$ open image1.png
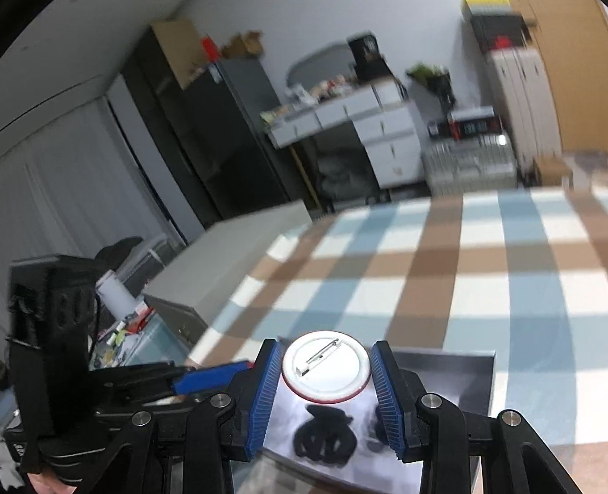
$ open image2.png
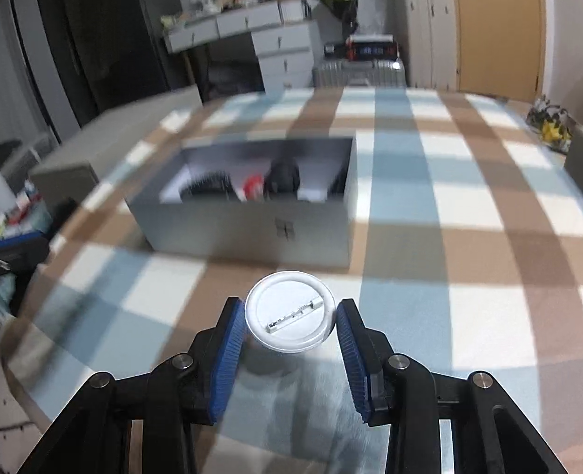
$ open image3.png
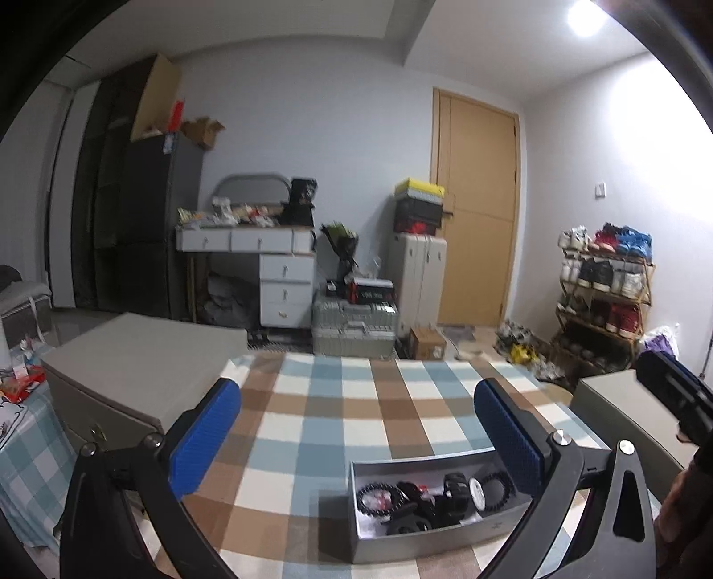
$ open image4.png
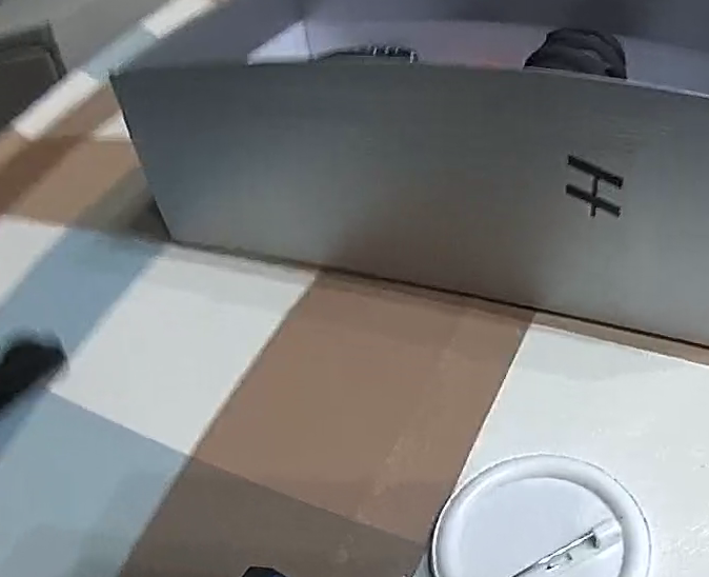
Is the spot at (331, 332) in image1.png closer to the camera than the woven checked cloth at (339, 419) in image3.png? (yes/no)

yes

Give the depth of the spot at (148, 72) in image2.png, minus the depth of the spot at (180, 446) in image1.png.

154.1cm

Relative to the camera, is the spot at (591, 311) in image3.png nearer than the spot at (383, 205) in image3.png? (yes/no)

yes

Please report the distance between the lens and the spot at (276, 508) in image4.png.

13.4cm

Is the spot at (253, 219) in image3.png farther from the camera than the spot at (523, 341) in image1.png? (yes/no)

yes

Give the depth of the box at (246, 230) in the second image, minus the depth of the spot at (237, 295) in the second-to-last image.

-160.0cm

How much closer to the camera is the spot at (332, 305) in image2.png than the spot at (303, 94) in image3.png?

159.9cm

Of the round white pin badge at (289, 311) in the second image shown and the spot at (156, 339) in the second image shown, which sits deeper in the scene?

the spot at (156, 339) in the second image shown

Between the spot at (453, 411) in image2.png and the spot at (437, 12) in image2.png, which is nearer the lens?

the spot at (453, 411) in image2.png

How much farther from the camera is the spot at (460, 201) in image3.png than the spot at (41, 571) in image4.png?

193.9cm

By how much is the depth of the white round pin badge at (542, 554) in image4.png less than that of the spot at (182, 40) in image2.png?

133.5cm

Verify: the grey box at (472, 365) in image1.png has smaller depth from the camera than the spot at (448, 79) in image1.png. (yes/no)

yes

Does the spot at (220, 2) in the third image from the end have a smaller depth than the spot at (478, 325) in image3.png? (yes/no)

yes

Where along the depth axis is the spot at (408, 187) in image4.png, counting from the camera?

15.2cm

